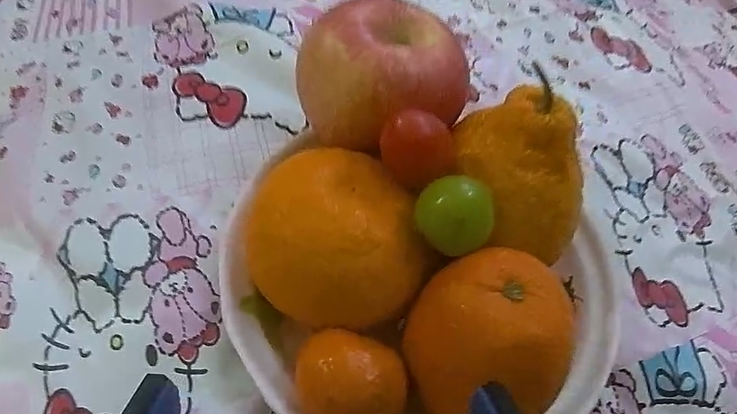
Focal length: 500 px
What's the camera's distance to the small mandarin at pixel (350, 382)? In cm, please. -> Roughly 17.6 centimeters from the viewpoint.
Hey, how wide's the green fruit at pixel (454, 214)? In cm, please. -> Around 3.1 centimeters, I'd say.
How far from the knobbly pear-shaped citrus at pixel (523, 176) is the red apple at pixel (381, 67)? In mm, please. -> Roughly 73 millimeters in a straight line.
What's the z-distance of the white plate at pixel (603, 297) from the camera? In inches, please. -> It's 8.9 inches away.
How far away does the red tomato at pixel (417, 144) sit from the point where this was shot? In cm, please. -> I'd say 18.4 centimeters.
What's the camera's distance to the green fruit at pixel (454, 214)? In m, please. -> About 0.178 meters.
